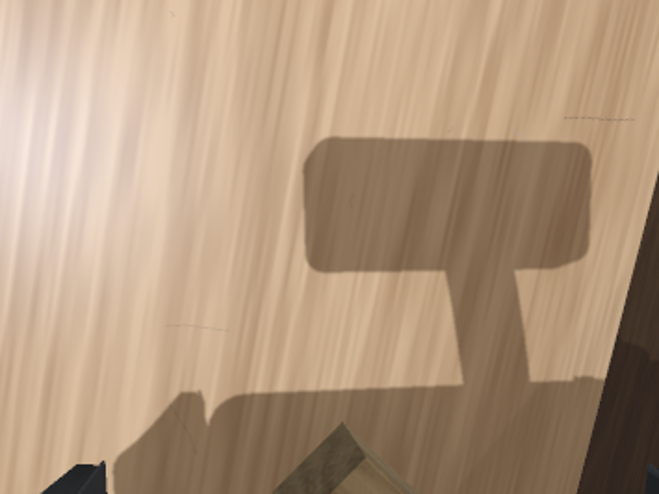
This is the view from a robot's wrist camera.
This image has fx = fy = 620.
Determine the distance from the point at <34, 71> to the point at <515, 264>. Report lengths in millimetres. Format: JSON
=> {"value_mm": 163}
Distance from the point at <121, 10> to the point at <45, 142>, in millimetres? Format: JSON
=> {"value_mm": 43}
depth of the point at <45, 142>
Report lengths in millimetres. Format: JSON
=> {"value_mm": 178}
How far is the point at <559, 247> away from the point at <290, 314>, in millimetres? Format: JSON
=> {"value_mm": 100}
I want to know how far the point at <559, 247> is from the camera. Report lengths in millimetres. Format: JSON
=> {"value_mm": 221}
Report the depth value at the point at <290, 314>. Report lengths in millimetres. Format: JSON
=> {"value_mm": 201}
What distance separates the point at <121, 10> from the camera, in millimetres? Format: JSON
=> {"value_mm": 179}
